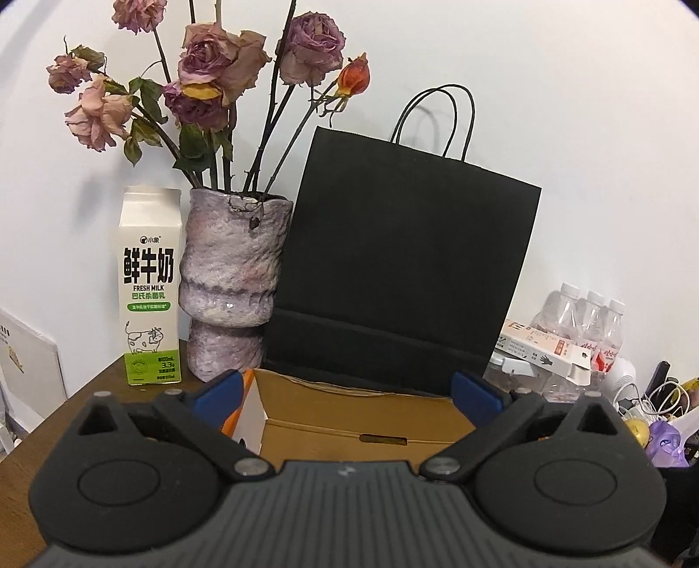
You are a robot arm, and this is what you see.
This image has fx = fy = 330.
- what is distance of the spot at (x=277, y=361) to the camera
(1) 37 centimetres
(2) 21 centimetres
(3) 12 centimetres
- (1)
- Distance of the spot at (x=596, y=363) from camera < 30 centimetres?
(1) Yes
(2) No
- (2)
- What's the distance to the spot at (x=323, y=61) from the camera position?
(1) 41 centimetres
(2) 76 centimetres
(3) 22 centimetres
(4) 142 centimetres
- (3)
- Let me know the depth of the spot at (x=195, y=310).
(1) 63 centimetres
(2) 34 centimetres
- (2)
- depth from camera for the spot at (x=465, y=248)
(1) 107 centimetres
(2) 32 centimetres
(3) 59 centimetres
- (2)
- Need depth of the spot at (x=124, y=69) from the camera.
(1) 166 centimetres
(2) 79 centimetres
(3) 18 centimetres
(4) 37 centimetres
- (4)
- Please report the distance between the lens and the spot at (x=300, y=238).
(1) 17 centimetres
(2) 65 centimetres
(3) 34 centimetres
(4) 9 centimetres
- (3)
